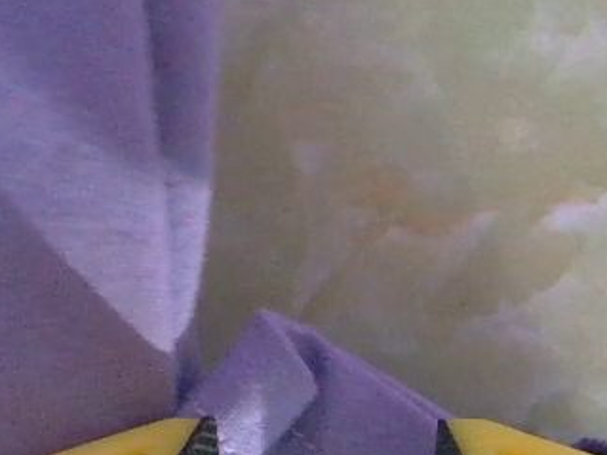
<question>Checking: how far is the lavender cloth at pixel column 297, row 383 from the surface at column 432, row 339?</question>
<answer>I'd say 4.3 cm.</answer>
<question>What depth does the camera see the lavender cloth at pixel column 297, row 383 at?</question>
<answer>The depth is 10.6 cm.</answer>
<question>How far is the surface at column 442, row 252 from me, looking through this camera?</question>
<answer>It's roughly 13.7 cm from the lens.</answer>
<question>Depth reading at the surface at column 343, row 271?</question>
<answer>About 13.7 cm from the camera.</answer>
